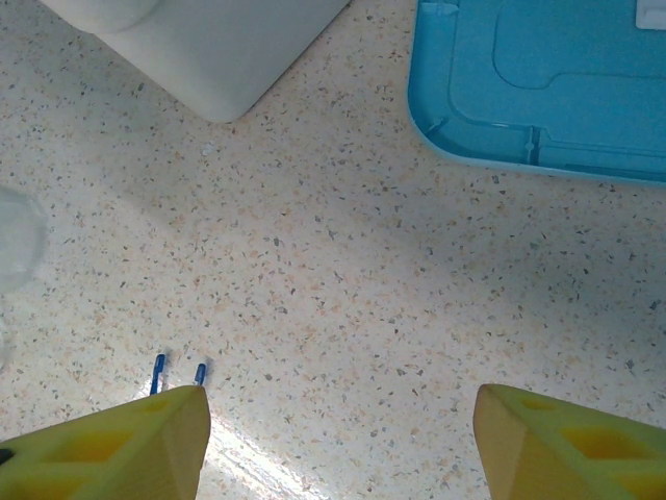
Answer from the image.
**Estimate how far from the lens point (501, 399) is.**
That's 3.1 in.

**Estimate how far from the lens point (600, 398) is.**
That's 7.7 in.

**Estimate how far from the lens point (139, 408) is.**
That's 3.1 in.

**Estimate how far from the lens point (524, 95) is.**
That's 8.4 in.

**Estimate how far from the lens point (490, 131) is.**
That's 8.5 in.

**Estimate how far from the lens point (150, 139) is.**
That's 9.8 in.

